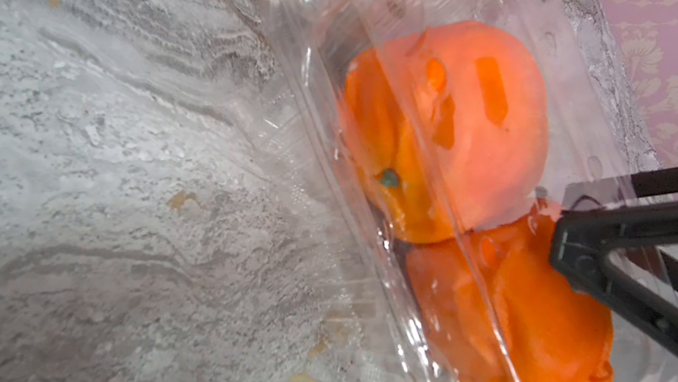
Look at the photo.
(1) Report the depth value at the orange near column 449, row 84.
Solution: The depth is 13.8 cm.
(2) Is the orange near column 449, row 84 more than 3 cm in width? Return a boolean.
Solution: true
